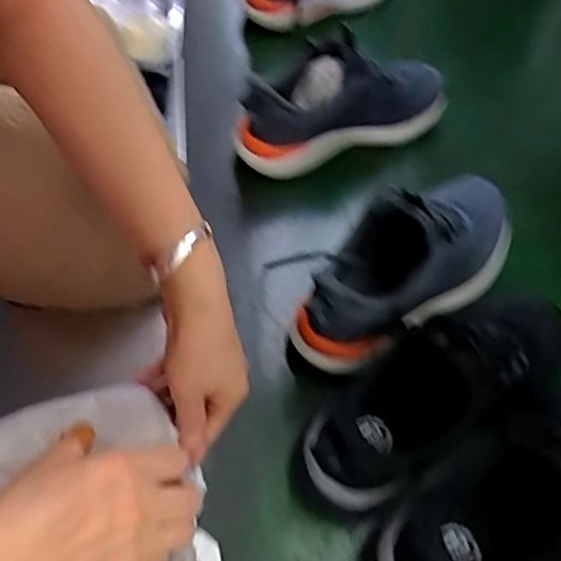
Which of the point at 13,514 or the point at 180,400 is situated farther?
the point at 180,400

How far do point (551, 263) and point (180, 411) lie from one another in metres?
0.60

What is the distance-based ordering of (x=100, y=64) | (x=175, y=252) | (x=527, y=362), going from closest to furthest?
(x=100, y=64) → (x=175, y=252) → (x=527, y=362)

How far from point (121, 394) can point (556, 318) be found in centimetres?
40.6

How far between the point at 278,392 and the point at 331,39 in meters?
0.42

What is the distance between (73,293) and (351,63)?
42.5 cm

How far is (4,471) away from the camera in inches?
14.54

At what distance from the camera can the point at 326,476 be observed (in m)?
0.48

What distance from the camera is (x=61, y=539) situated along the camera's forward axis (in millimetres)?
284

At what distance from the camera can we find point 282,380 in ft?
1.90

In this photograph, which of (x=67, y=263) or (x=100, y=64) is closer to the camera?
(x=100, y=64)

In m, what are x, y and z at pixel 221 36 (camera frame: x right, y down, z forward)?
(-0.107, -0.445, 1.035)

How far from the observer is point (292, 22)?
36.65 inches

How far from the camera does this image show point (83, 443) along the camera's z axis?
14.26 inches

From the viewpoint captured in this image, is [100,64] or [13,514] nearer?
[13,514]

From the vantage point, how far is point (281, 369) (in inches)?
22.96

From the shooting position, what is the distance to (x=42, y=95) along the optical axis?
34.0 cm

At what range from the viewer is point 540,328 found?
1.765 ft

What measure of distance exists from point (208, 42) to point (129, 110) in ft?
2.65

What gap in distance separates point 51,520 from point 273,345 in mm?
333

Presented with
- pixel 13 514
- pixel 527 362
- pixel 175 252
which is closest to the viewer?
pixel 13 514

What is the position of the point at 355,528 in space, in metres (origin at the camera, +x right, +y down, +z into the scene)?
(0.065, 0.216, 0.496)

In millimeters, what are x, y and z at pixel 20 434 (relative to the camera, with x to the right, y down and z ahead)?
(-175, 104, 383)
